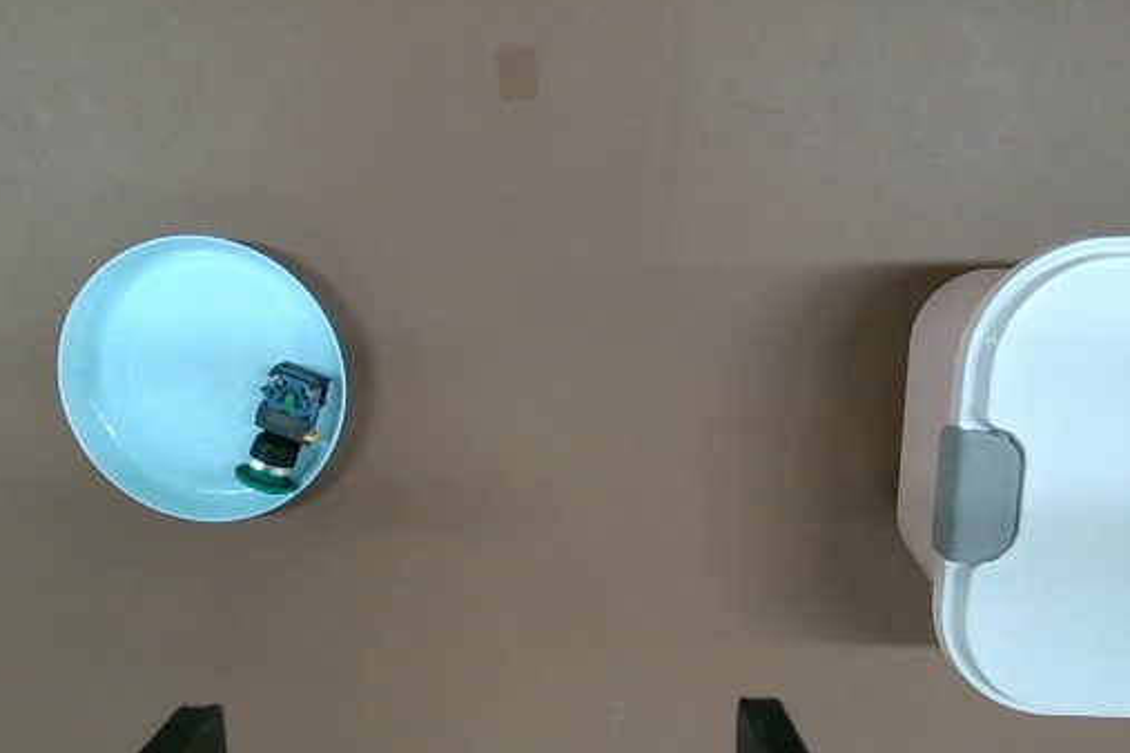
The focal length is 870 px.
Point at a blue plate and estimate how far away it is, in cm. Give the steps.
Location: (174, 335)
Edges: (59, 378), (344, 378)
Size in pixels = 344 − 59 = 285 px
Physical size ≈ 18.5 cm
Depth = focal length × physical size ÷ size in pixels = 870 × 18.5 ÷ 285 = 56.5 cm
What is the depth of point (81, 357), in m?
0.558
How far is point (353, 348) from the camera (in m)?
0.560
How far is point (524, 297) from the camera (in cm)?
54.9
